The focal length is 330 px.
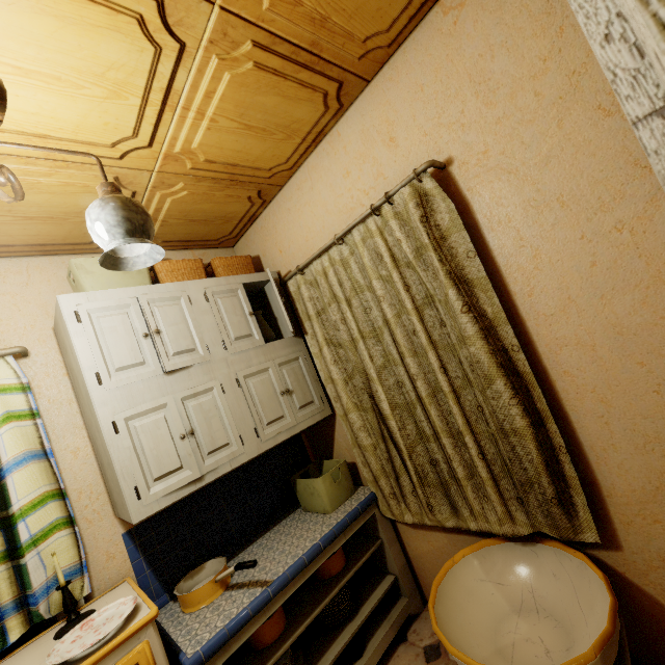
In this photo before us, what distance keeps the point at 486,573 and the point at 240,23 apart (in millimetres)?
2551

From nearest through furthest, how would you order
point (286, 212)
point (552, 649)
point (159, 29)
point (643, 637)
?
point (159, 29) < point (552, 649) < point (643, 637) < point (286, 212)

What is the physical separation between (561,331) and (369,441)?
4.10 ft

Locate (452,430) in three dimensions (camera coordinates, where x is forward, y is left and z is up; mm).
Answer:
(1695, -612, -501)

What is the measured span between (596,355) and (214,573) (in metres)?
2.21

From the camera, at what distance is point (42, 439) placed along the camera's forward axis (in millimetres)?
1678

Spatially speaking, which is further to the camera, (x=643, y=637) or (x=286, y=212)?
(x=286, y=212)

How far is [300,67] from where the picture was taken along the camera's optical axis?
1.44 meters

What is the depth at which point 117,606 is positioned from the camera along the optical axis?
142 cm

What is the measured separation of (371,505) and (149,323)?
173cm

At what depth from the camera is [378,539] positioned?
2.15m

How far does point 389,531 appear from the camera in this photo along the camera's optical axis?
2.17m

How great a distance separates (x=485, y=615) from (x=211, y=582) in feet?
4.31

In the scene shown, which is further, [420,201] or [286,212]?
[286,212]

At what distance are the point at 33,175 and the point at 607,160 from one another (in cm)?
226

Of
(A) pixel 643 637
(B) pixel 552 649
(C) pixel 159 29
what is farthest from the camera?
(A) pixel 643 637

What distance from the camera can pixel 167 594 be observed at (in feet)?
6.02

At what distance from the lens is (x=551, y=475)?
1384mm

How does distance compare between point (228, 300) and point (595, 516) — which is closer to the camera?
point (595, 516)

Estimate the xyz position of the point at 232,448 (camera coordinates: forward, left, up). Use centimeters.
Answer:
(186, 56, -65)

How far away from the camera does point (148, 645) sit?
1256 mm

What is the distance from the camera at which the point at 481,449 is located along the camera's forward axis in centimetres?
158

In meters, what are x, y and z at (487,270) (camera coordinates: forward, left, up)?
(1.49, -0.69, 0.28)
